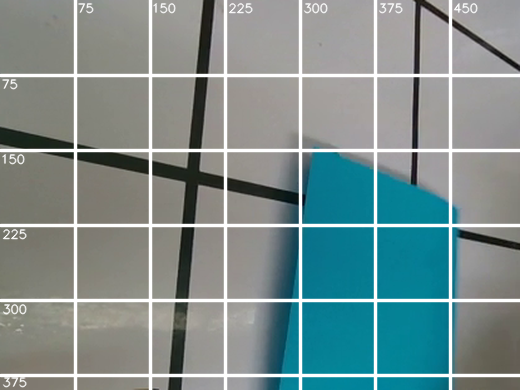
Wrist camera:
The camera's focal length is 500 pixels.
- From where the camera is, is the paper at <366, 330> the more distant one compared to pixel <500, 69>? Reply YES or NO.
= NO.
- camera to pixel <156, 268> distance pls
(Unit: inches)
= 5.3
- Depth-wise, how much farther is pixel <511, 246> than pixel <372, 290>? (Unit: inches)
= 2.6
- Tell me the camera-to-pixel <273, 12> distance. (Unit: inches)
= 6.7
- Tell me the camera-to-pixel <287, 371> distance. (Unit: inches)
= 6.0
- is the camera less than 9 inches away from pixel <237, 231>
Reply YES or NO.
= YES.
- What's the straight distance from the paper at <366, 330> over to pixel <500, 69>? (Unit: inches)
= 6.6
